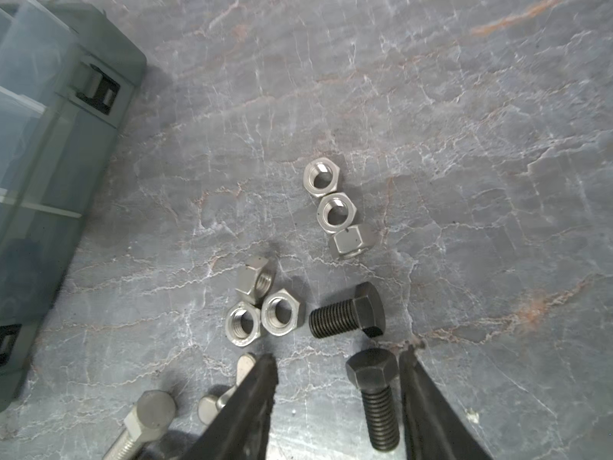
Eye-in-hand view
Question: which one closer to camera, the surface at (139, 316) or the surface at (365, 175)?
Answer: The surface at (365, 175).

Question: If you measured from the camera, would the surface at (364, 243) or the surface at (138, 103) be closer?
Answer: The surface at (364, 243).

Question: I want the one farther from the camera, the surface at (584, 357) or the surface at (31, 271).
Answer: The surface at (31, 271).

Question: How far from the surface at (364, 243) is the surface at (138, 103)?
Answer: Approx. 10.0 inches.

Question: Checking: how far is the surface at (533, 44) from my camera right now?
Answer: Approx. 5.8 inches.

